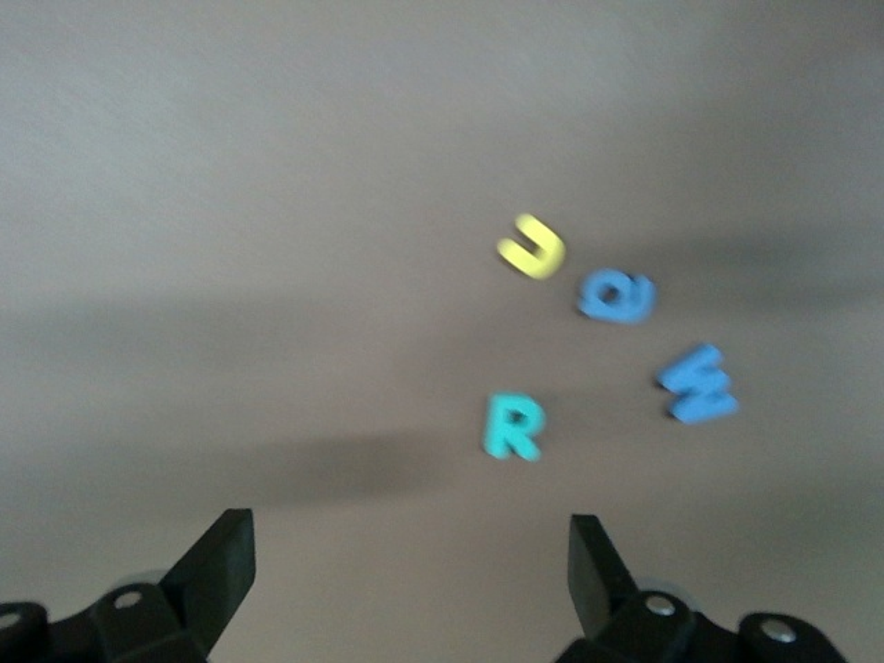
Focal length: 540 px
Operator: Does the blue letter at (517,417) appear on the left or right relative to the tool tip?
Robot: right
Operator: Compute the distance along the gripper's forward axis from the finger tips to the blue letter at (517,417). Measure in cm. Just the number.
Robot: 12.0
